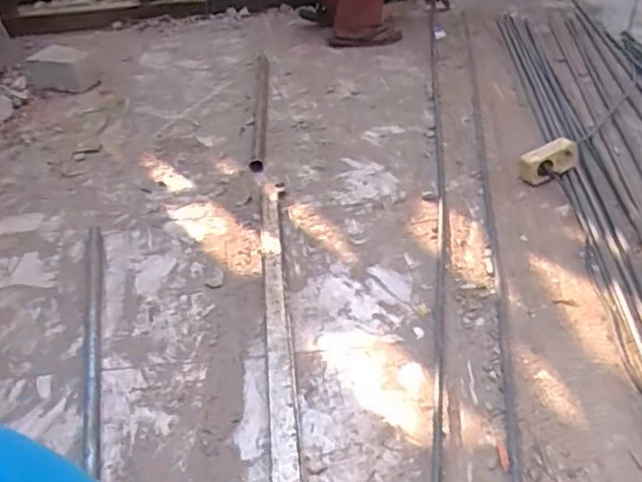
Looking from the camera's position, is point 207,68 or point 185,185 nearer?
point 185,185

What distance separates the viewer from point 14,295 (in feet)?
3.428

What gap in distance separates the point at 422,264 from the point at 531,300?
0.185 m

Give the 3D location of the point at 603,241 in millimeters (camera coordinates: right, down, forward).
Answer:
(472, 1, 1024)

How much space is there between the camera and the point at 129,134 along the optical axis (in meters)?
1.499

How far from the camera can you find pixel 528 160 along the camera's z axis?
1.192m

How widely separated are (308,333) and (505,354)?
28.0 centimetres

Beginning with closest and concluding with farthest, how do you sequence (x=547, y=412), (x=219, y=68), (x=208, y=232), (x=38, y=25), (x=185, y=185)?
(x=547, y=412) < (x=208, y=232) < (x=185, y=185) < (x=219, y=68) < (x=38, y=25)

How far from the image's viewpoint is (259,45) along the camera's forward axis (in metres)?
2.035

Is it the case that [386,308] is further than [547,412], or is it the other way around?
[386,308]

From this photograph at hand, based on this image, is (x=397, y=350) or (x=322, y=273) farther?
(x=322, y=273)

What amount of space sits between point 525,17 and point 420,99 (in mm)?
842

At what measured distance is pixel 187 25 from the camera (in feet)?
7.540

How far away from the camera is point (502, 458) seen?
2.328ft

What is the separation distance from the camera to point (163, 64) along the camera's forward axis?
196.3 centimetres

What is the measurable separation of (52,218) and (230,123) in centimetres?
52.7

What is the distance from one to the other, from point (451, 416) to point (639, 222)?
0.544m

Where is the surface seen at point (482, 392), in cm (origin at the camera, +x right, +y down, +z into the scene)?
(20.8, 19.6, 78.7)

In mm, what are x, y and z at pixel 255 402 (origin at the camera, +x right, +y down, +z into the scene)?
(-88, 215, 803)

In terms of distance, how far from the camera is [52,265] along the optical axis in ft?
3.632

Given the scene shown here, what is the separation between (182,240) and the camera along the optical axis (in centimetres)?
113.5

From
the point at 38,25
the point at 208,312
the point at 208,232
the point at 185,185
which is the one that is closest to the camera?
the point at 208,312

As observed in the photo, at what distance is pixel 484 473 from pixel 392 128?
0.931 meters
